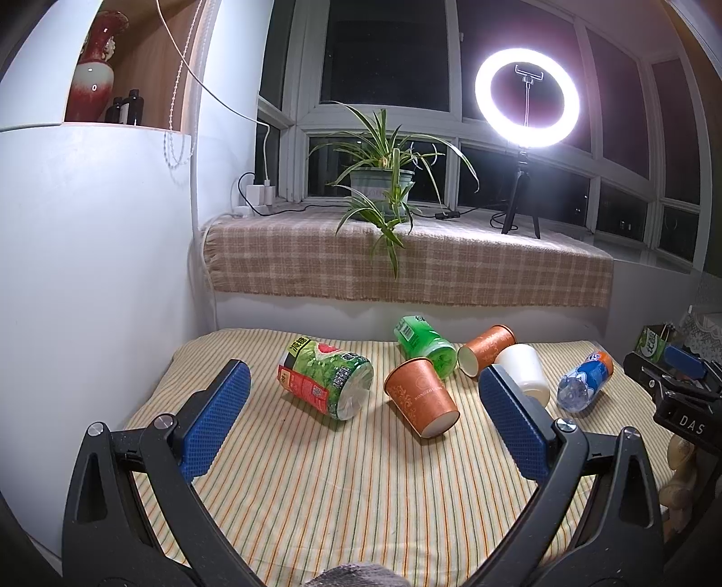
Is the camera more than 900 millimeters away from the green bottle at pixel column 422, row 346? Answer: No.
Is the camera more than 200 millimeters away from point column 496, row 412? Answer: No.
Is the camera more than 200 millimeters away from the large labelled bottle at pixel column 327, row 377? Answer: Yes.
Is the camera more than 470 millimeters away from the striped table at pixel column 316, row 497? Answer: No.
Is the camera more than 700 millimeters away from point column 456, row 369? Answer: No.
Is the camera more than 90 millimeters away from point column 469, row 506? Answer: Yes.
